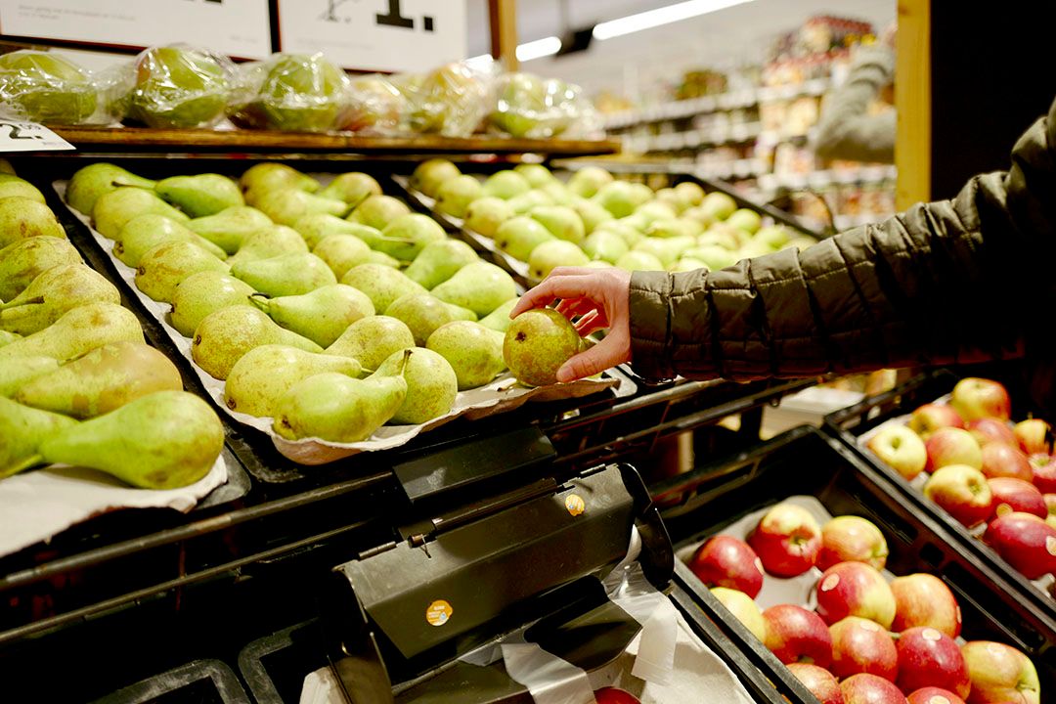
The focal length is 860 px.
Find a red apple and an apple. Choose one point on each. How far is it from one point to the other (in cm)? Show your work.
Red apple: pixel (855, 594), depth ~ 82.7 cm
Apple: pixel (787, 541), depth ~ 88.9 cm
Difference in the image plane ~ 6.0 cm
Depth difference = 88.9 - 82.7 = 6.2 cm
Straight-line distance = sqrt(difference in the image plane**2 + depth difference**2) = sqrt(6.0**2 + 6.2**2) = 8.6 cm
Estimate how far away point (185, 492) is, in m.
0.524
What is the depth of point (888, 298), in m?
0.711
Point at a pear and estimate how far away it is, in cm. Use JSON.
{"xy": [145, 441], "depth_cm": 51.6}
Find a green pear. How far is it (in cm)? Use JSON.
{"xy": [102, 380], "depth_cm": 55.6}
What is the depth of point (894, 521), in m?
0.925
